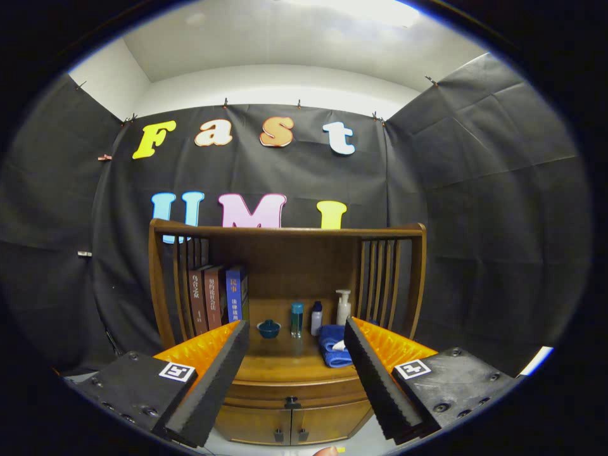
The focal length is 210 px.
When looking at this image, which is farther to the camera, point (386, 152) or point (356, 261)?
point (386, 152)

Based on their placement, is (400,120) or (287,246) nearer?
(287,246)

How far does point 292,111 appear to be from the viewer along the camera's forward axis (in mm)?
989

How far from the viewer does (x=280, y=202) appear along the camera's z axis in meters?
0.976

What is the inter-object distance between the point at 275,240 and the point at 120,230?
1.005 meters

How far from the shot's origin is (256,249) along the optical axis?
0.742 m

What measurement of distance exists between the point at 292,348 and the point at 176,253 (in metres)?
0.479

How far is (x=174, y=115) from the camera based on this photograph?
0.900m

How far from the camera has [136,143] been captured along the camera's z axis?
86.8 centimetres

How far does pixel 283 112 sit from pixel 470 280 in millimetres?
1371

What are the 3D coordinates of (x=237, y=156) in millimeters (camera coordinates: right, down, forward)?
(-332, -416, 953)

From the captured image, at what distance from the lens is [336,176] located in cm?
101.1

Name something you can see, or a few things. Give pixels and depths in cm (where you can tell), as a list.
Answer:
- ceiling (354, 12)
- cabinet (291, 380): 37.4 cm

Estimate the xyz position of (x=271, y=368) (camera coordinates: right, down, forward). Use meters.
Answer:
(-0.083, 0.430, 0.427)

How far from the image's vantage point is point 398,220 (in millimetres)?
1014

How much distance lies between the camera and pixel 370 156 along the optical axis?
103.9 cm

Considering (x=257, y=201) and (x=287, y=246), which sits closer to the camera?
(x=287, y=246)

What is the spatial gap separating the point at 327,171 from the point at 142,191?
1045mm
